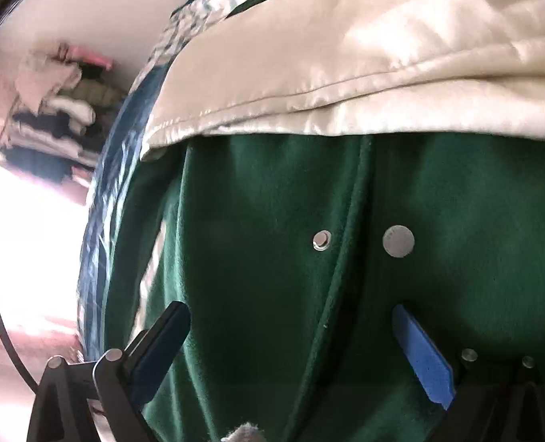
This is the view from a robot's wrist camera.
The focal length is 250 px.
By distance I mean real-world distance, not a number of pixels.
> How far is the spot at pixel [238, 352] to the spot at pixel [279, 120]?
13 cm
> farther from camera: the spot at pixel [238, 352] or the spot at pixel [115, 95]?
the spot at pixel [115, 95]
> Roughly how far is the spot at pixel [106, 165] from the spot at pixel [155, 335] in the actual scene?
67 cm
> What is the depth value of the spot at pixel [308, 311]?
11 cm
